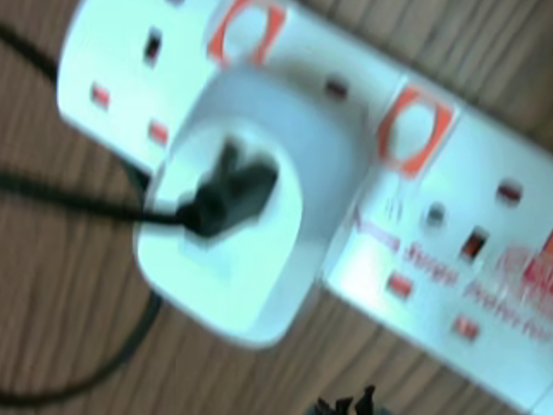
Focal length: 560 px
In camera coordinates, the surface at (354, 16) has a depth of 173 millimeters.
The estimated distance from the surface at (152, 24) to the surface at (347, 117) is 72 millimeters.
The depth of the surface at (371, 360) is 198 millimeters.
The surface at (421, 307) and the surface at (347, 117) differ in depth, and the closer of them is the surface at (347, 117).
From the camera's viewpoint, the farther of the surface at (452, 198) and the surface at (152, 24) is the surface at (152, 24).
